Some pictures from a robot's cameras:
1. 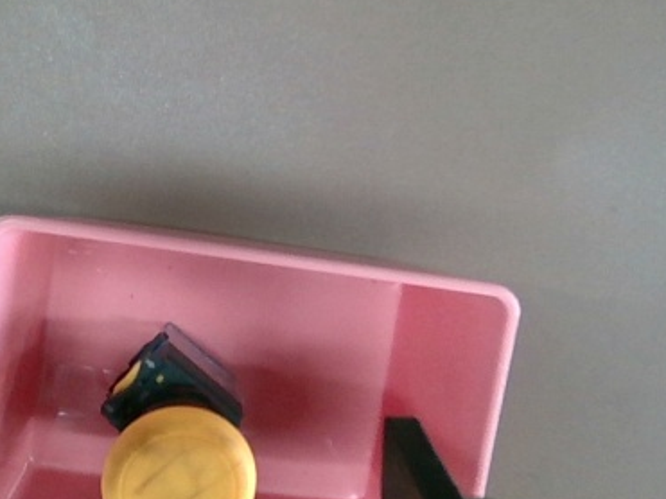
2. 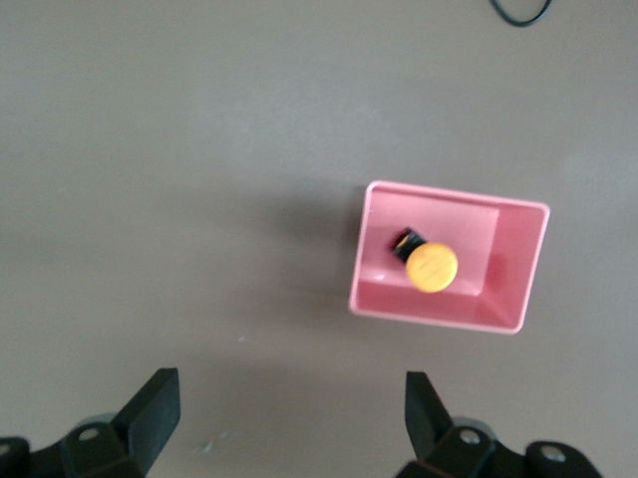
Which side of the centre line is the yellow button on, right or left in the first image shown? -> left
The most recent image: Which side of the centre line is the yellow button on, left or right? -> right
